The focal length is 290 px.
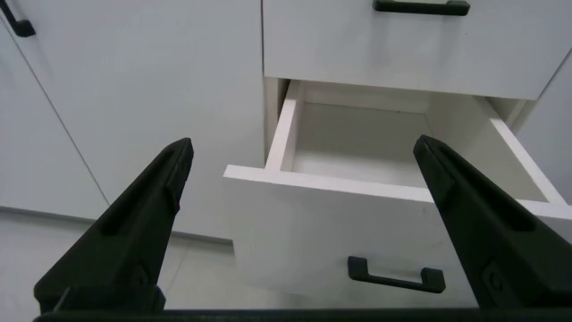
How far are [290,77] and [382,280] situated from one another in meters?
0.282

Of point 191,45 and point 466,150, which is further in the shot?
point 466,150

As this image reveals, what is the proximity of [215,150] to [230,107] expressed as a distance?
0.303 ft

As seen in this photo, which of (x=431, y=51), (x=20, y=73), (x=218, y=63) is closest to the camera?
(x=431, y=51)

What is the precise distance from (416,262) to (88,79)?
1.743 ft

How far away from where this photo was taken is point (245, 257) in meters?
0.355

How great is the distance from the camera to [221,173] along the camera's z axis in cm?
54.3

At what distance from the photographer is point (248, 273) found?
380mm

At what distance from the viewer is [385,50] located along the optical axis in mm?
373

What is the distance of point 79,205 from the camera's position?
2.213 feet

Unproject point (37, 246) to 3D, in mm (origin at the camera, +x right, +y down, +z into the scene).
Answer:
(-643, 202, 751)

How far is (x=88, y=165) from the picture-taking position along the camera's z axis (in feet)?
1.914

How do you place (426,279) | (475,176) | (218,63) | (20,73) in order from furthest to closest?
(20,73)
(218,63)
(426,279)
(475,176)

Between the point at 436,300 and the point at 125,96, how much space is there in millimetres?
533

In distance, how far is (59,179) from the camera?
62.4 cm

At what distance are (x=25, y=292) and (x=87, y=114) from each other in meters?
0.499

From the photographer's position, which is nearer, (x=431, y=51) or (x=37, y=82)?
(x=431, y=51)

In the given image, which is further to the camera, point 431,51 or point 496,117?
point 496,117

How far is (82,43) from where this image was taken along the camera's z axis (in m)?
0.420

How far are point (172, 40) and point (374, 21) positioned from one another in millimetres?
266

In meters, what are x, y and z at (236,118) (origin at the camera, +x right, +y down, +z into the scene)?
(-0.079, -0.078, 0.463)

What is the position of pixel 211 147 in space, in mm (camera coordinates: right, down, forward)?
(-130, -36, 507)

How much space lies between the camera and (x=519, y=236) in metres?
0.077
